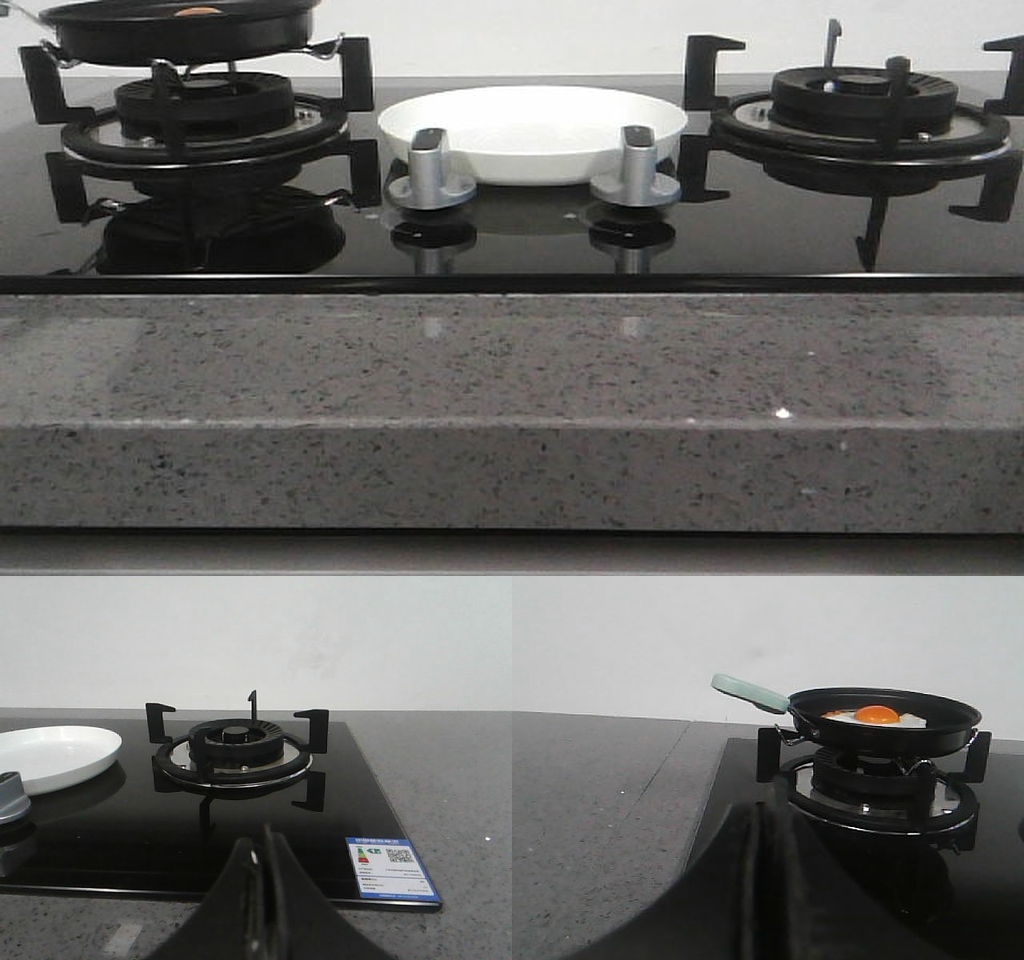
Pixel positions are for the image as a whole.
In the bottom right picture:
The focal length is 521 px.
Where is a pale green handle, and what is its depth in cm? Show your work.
Position in the image: (748, 691)
Edge pixels: (712, 678), (788, 709)
Size in pixels = √((788 − 712)² + (709 − 678)²) = 82 px
Physical size ≈ 6.3 cm
Depth = focal length × physical size / size in pixels = 521 × 6.3 / 82 = 40.0 cm
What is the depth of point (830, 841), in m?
0.384
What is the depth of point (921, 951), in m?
0.064
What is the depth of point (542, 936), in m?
0.269
